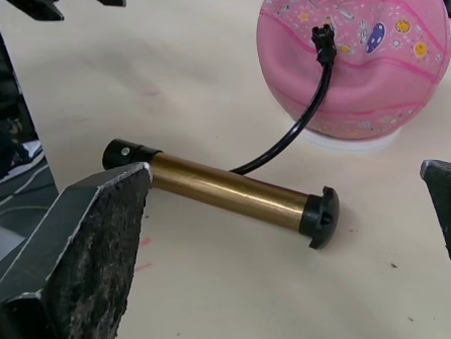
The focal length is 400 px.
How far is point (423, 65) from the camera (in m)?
0.305
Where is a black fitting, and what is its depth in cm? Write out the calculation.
Location: (320, 220)
Edge pixels: (311, 247), (328, 187)
Size in pixels = sqrt((328 - 311)^2 + (247 - 187)^2) = 62 px
Real size: about 4.3 cm
Distance from the camera = focal length * real size / size in pixels = 400 * 4.3 / 62 = 27.7 cm
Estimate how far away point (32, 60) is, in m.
0.537
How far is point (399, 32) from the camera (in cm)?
29.6
